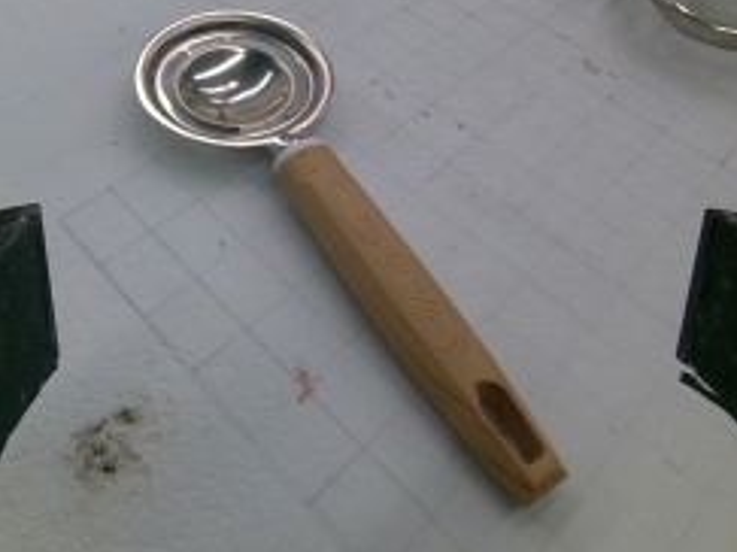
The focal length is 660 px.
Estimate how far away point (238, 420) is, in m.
0.179
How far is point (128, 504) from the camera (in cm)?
16.4
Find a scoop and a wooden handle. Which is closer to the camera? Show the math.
Scoop: at (232, 68), depth ≈ 24.8 cm
Wooden handle: at (404, 301), depth ≈ 18.5 cm
Comparison: 18.5 < 24.8
Closer to the camera: wooden handle
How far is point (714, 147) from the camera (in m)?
0.254
